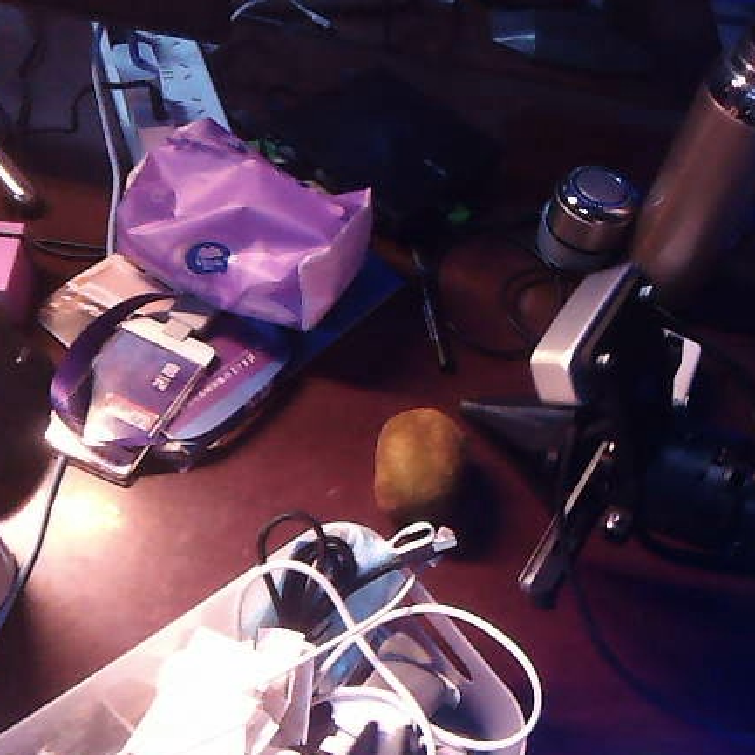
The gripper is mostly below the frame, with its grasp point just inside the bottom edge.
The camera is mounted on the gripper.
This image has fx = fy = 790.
Q1. Tell me the along-axis distance from the gripper's tips to the purple bag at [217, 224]. Measure in centimeters.
A1. Approximately 42.1 centimetres

Q2. How far do I shift left or right to line up with the purple bag in centimeters?
A2. Left by 14.9 centimetres

